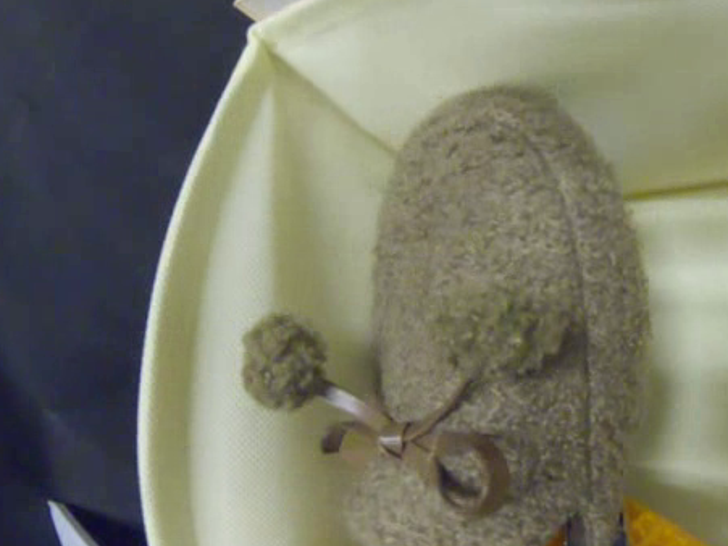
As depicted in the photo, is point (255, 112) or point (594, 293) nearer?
point (594, 293)

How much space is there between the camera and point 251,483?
0.11 meters

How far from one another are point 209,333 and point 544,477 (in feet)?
0.27

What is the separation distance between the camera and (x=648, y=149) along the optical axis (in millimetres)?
143

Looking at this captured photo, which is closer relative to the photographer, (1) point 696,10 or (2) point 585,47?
(1) point 696,10

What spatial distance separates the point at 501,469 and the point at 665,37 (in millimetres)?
119

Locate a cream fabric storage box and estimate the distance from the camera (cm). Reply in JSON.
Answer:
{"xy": [694, 34], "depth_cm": 9.0}

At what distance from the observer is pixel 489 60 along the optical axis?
11.8 cm

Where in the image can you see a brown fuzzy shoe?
[509, 299]

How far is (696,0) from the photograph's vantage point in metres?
0.08

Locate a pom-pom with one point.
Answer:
(286, 361)

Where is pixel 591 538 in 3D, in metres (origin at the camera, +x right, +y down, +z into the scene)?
(0.043, 0.068, 0.092)

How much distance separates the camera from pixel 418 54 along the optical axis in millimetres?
122

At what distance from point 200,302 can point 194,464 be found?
0.04 metres

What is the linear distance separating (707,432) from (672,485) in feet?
0.08

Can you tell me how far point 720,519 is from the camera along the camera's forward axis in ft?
0.41

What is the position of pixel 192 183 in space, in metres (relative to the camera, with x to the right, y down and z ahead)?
(-0.043, -0.023, 0.117)

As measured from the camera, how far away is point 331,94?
0.14 metres

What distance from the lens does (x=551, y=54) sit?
0.362ft

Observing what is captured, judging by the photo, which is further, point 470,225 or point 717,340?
point 717,340
